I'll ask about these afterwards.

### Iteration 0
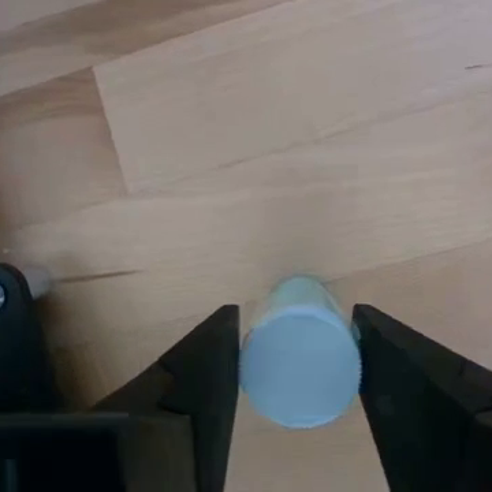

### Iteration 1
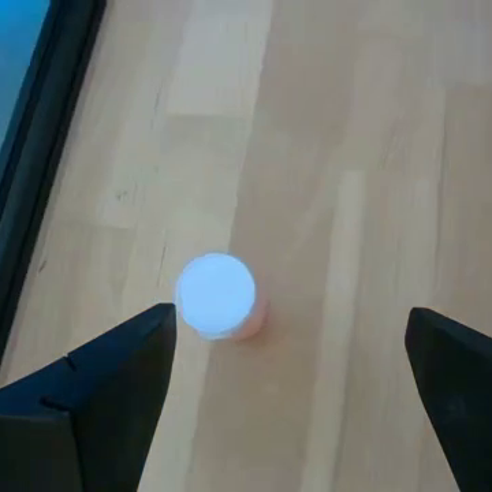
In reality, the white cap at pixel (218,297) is 2.7 cm wide.
